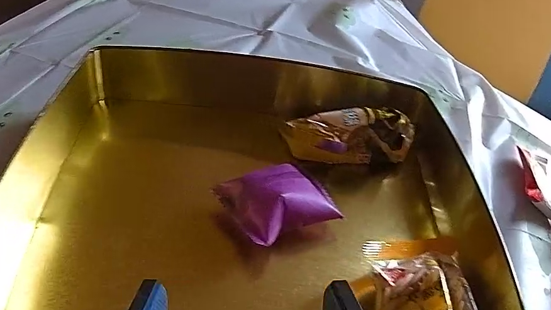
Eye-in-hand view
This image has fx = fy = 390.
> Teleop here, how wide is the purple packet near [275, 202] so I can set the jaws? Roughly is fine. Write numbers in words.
Five centimetres
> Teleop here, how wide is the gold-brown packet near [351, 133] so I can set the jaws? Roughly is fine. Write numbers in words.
Four centimetres
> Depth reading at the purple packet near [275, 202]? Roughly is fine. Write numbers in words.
Twenty-one centimetres
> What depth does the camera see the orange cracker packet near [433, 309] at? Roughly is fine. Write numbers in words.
Seventeen centimetres
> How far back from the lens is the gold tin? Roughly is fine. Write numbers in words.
Twenty-two centimetres
